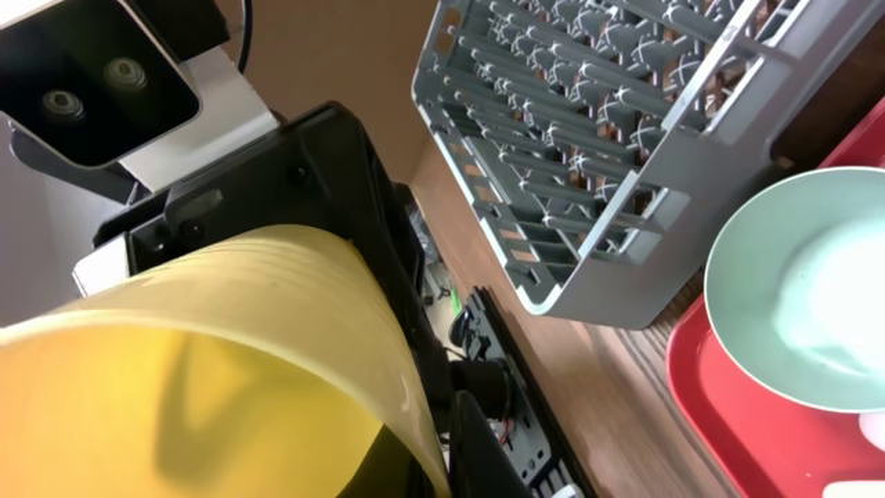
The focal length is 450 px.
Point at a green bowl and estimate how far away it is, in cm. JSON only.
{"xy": [794, 282], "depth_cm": 26.8}
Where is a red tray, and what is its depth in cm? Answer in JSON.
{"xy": [788, 448], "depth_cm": 26.2}
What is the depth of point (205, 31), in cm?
12.8
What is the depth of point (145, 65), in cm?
12.1
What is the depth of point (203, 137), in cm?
14.6
